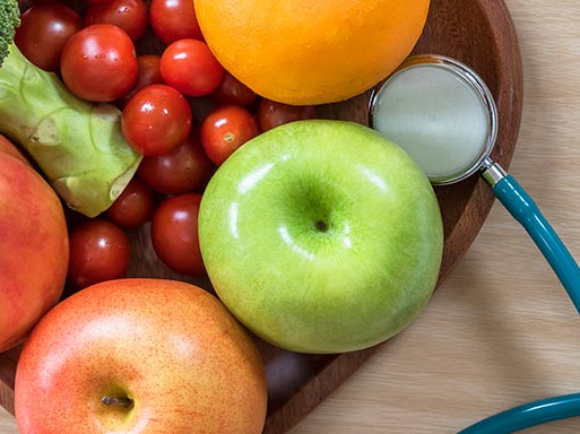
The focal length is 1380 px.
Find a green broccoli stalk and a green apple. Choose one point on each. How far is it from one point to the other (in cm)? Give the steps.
Green broccoli stalk: pixel (62, 135), depth ≈ 46.1 cm
Green apple: pixel (321, 236), depth ≈ 43.4 cm
Offset in the image plane ≈ 9.6 cm
Depth offset = 46.1 - 43.4 = 2.7 cm
Distance = √(offset in the image plane² + depth offset²) = √(9.6² + 2.7²) = 10.0 cm
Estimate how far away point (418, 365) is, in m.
0.499
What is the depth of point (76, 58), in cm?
45.8
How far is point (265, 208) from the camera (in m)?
0.431
